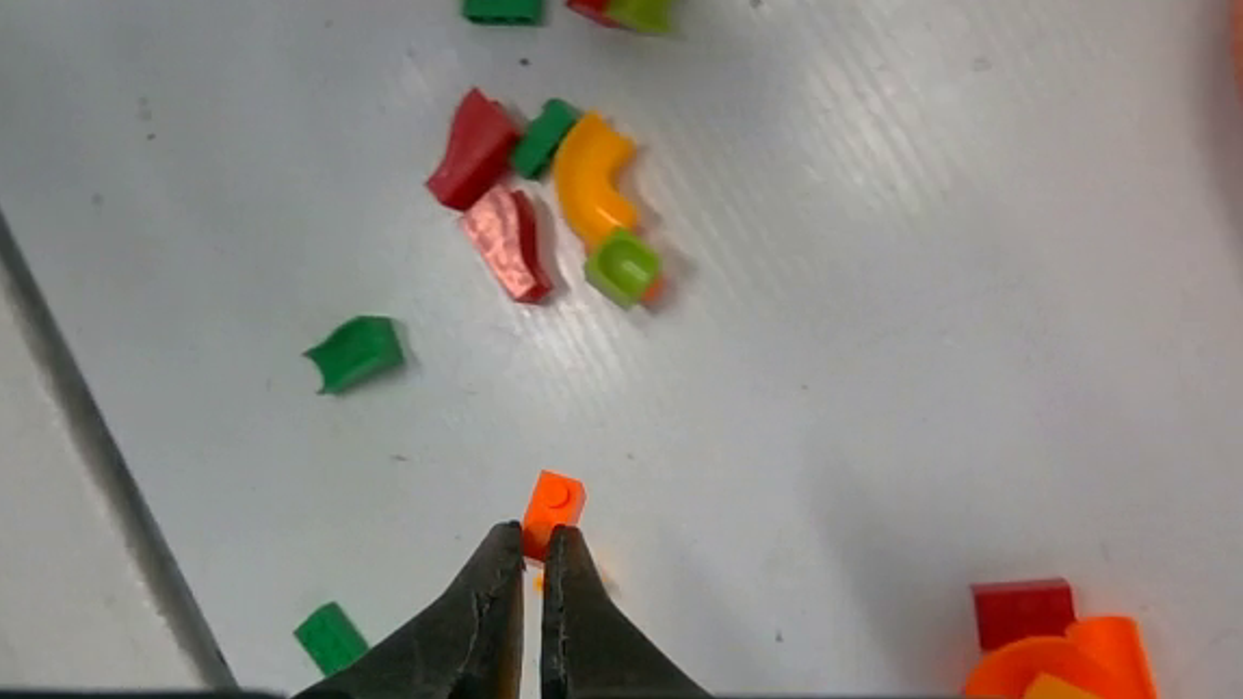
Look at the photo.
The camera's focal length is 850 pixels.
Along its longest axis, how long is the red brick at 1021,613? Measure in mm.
Approximately 24 mm

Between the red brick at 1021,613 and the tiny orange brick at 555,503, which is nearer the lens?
The tiny orange brick

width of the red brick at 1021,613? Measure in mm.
Approximately 14 mm

